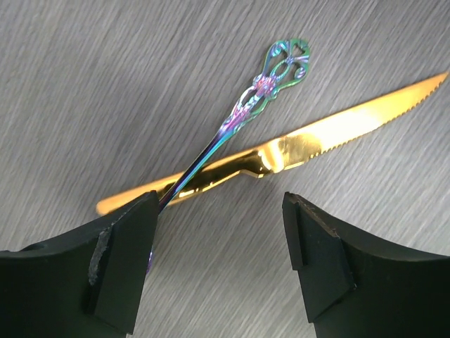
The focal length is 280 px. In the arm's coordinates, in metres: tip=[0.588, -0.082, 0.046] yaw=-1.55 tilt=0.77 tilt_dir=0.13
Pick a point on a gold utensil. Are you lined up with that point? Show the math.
Gold utensil: at (285, 153)
Spot straight below the gripper: (225, 193)
Offset right in the picture ~ 0.036 m
Offset up in the picture ~ 0.025 m
Picture right, in the arm's axes = (cos(yaw), sin(yaw)) = (cos(-1.55), sin(-1.55)) = (0.021, -1.000)
Picture up, in the arm's axes = (-sin(yaw), cos(yaw)) = (1.000, 0.021)
Move = offset right * picture right + offset up * picture up = 0.036 * (0.021, -1.000) + 0.025 * (1.000, 0.021) = (0.026, -0.035) m
Goal = tip + move = (0.588, -0.082) + (0.026, -0.035) = (0.614, -0.117) m
Distance to move = sqrt(0.026**2 + (-0.035)**2) = 0.044 m
Lined up (within 0.02 m)? 0.044 >= 0.02, so no
